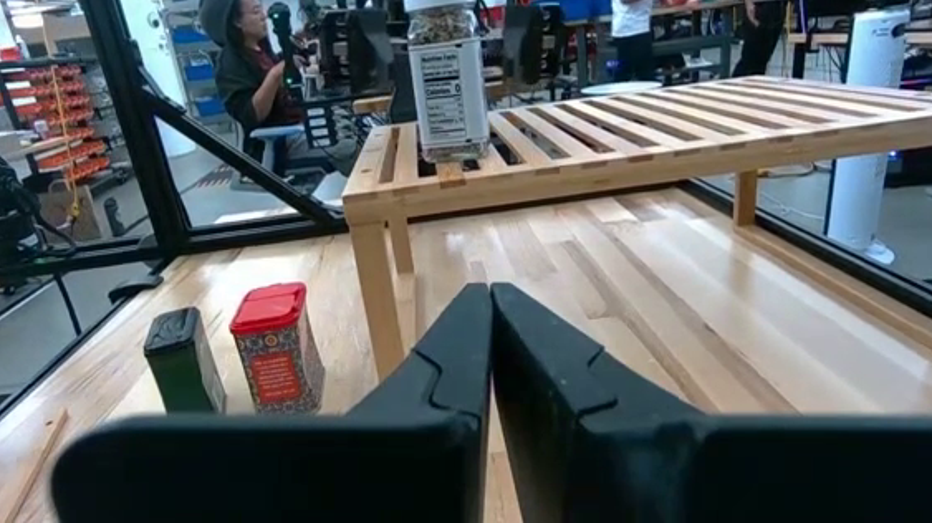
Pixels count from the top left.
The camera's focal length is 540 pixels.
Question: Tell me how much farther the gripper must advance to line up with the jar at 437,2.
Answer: 10.5 inches

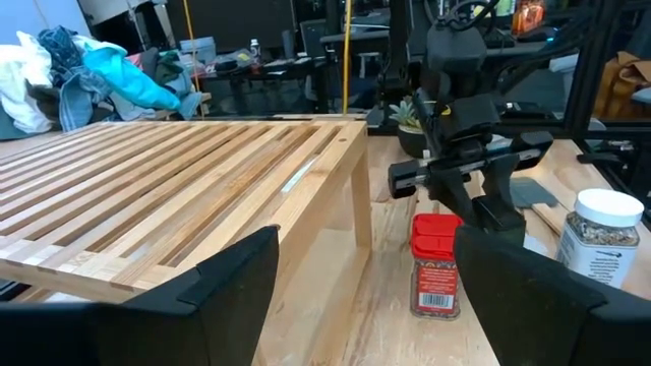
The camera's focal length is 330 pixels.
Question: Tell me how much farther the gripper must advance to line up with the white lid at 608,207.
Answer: 6.1 inches

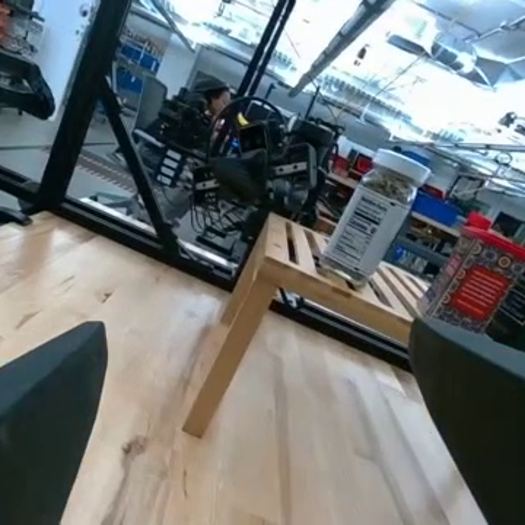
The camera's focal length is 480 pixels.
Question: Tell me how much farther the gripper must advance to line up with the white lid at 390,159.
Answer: 11.2 inches

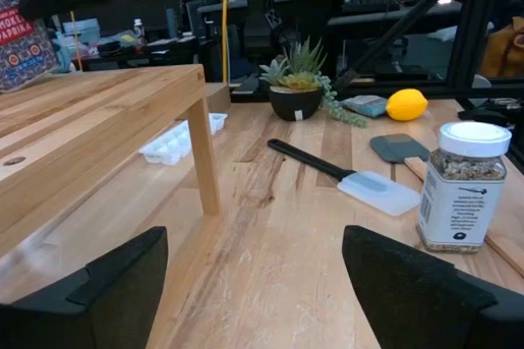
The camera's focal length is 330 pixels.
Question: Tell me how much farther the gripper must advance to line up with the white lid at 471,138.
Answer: 5.6 inches

